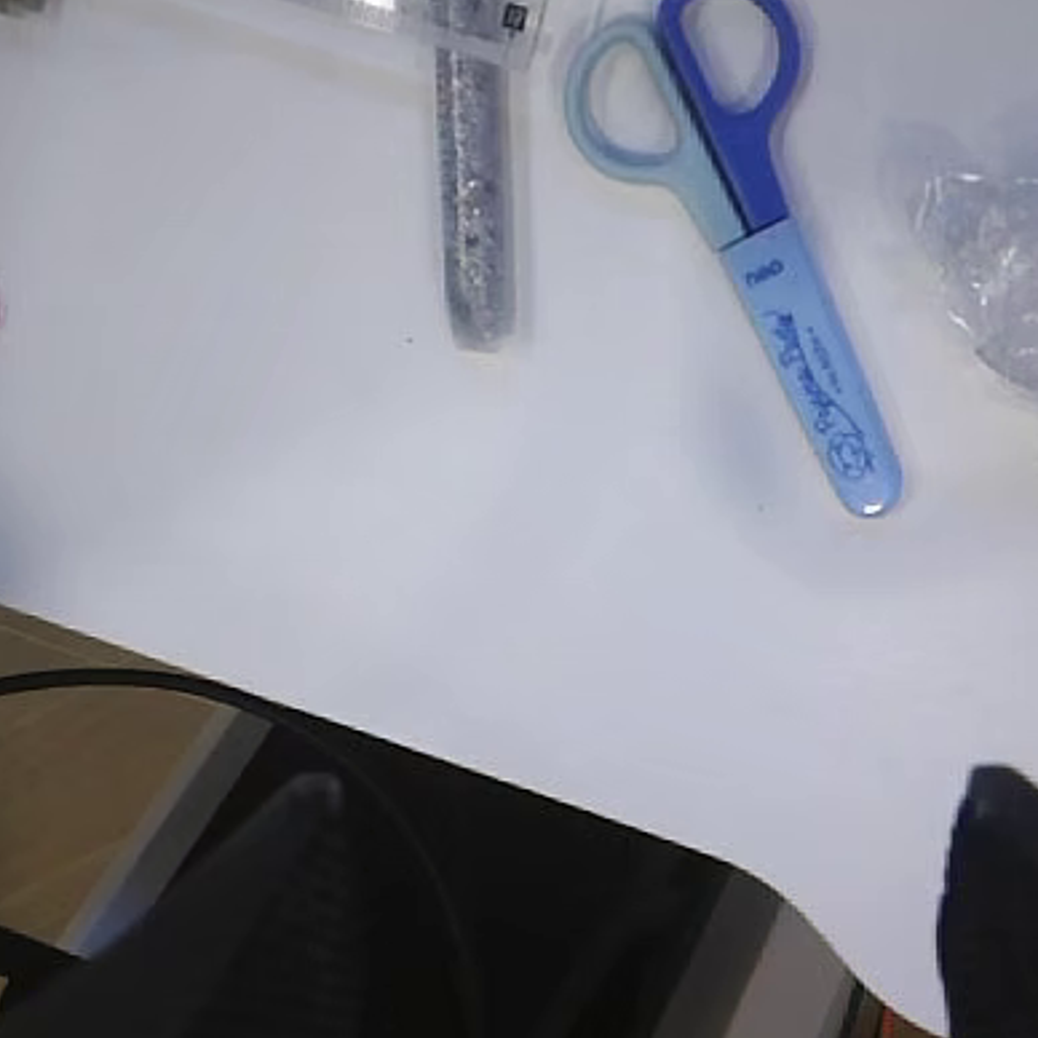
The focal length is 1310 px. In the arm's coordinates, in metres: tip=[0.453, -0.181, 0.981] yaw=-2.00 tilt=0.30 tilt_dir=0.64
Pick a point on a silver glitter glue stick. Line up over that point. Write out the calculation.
Silver glitter glue stick: at (472, 89)
Going straight down, the gripper lands at: (841, 422)
Offset right in the image ≈ -0.085 m
Offset up in the image ≈ 0.071 m
Image right, in the arm's axes = (cos(yaw), sin(yaw)) = (cos(-2.00), sin(-2.00)) = (-0.416, -0.909)
Image up, in the arm's axes = (-sin(yaw), cos(yaw)) = (0.909, -0.416)
Move = offset right × image right + offset up × image up = -0.085 × (-0.416, -0.909) + 0.071 × (0.909, -0.416) = (0.100, 0.048) m
Goal = tip + move = (0.453, -0.181) + (0.100, 0.048) = (0.553, -0.133) m
Distance to move = √(0.100² + 0.048²) = 0.111 m
Lined up already (within 0.02 m)? 0.111 ≥ 0.02, so no
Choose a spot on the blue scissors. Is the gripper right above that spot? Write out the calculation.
Blue scissors: at (715, 169)
Going straight down, the gripper lands at: (841, 422)
Offset right in the image ≈ -0.030 m
Offset up in the image ≈ 0.054 m
Image right, in the arm's axes = (cos(yaw), sin(yaw)) = (cos(-2.00), sin(-2.00)) = (-0.416, -0.909)
Image up, in the arm's axes = (-sin(yaw), cos(yaw)) = (0.909, -0.416)
Move = offset right × image right + offset up × image up = -0.030 × (-0.416, -0.909) + 0.054 × (0.909, -0.416) = (0.062, 0.005) m
Goal = tip + move = (0.453, -0.181) + (0.062, 0.005) = (0.515, -0.176) m
Distance to move = √(0.062² + 0.005²) = 0.062 m
Lined up (within 0.02 m)? 0.062 ≥ 0.02, so no
